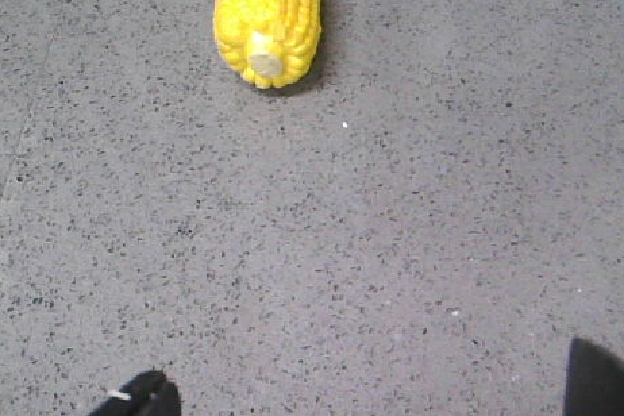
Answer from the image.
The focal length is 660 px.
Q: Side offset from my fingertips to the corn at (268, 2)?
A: left 0.049 m
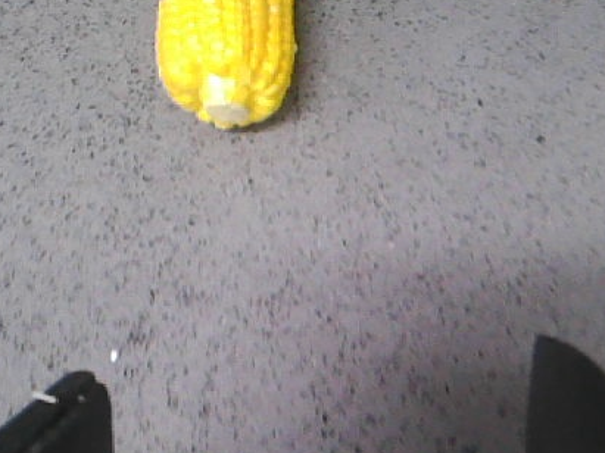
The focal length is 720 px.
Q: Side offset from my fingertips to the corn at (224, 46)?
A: left 0.034 m
